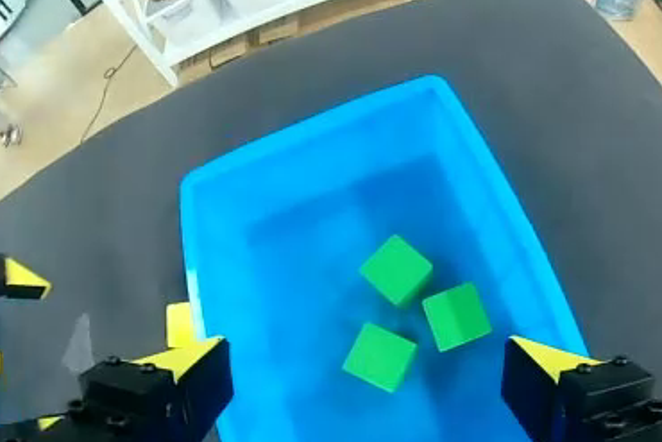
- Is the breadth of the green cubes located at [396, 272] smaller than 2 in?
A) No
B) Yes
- B)
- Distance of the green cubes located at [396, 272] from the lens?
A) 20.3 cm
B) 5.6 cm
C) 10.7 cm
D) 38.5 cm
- A)
